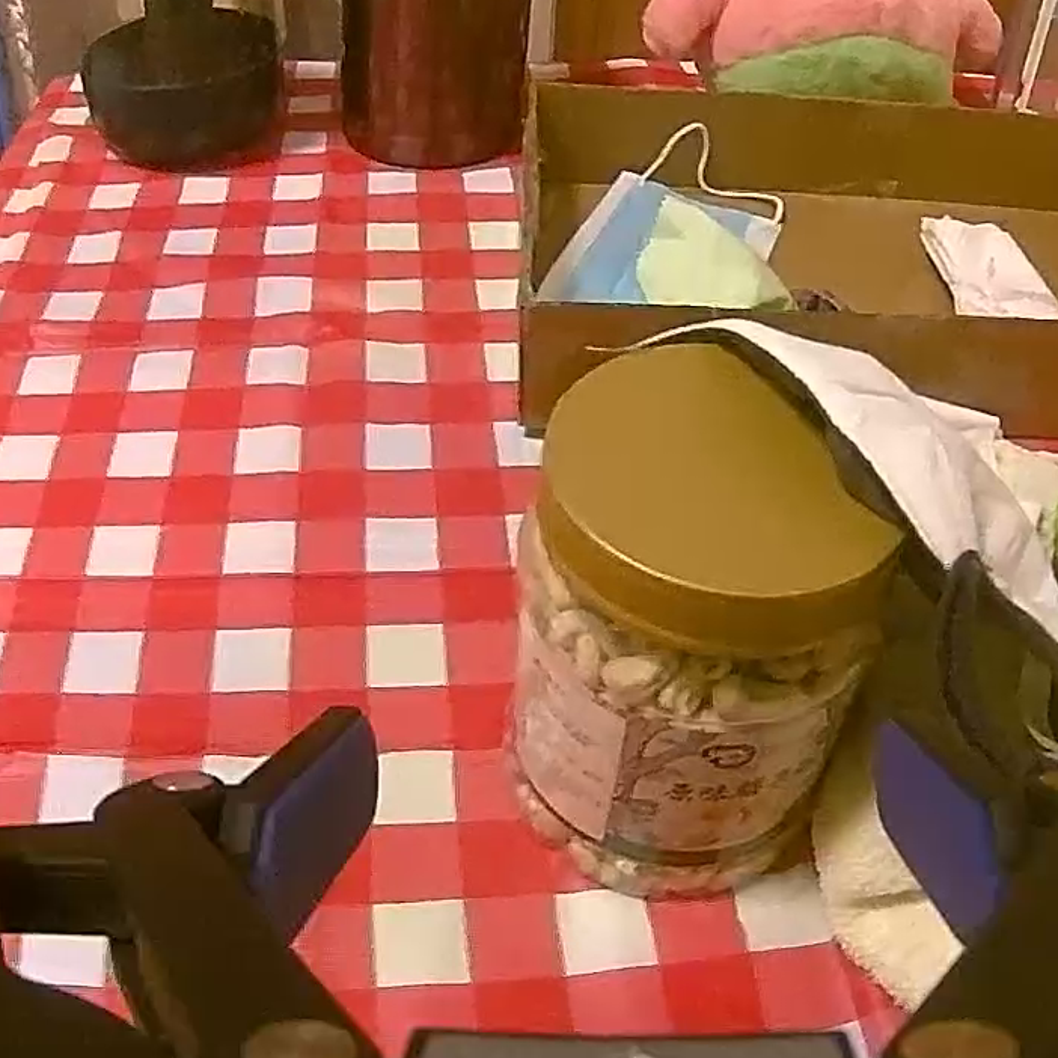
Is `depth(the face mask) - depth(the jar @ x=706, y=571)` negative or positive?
Positive
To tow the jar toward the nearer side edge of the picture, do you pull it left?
No
